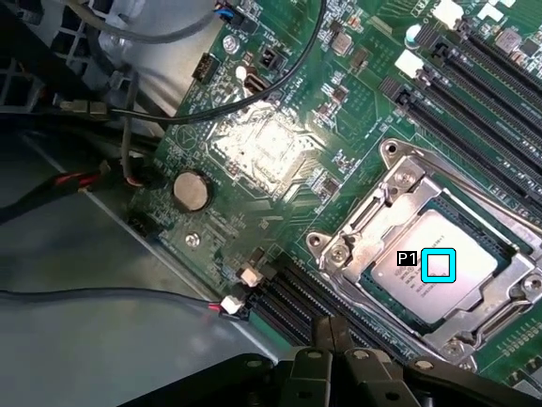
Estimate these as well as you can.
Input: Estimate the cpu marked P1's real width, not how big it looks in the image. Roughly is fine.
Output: The breadth of the cpu marked P1 is about 43 mm.
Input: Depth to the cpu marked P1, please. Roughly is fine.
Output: Looking through the camera, the cpu marked P1 is about 161 mm away.
